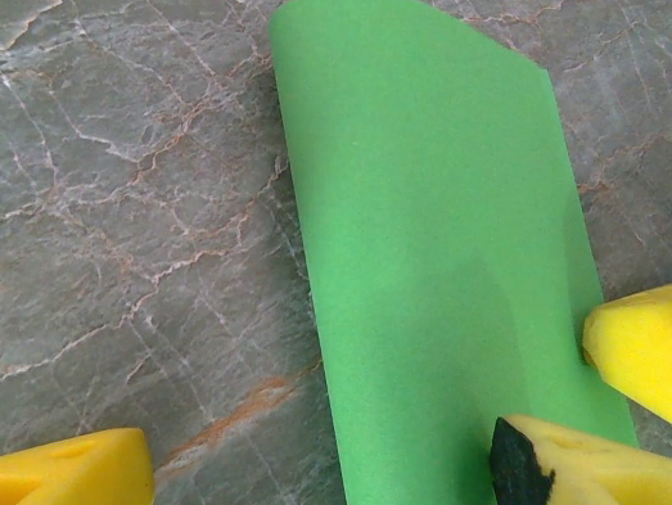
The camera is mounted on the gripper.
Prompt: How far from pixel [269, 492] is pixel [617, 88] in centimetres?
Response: 15.7

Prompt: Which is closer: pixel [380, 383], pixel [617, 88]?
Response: pixel [380, 383]

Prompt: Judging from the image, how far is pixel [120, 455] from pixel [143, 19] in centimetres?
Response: 9.0

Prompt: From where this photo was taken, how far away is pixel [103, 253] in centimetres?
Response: 9.7

